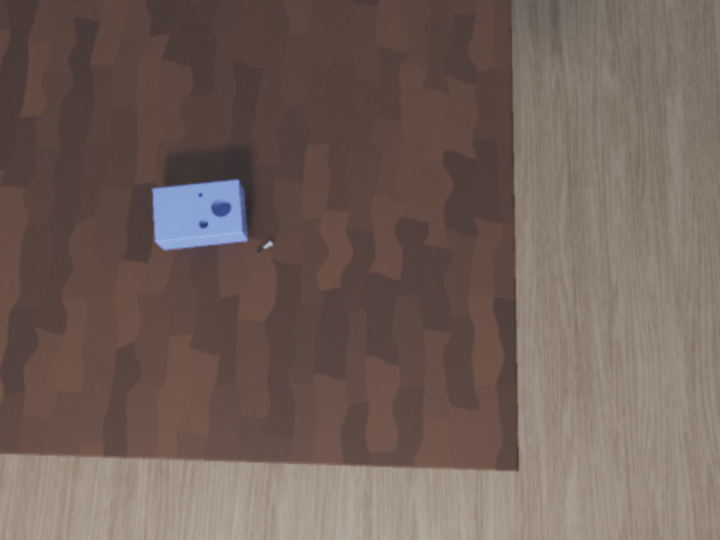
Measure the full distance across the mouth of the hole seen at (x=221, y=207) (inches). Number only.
0.7
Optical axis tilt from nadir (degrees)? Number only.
12
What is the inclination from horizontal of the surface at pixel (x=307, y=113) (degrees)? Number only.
0
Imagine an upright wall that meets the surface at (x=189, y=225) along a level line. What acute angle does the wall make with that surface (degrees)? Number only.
90
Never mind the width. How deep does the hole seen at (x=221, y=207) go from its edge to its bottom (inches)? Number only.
0.5
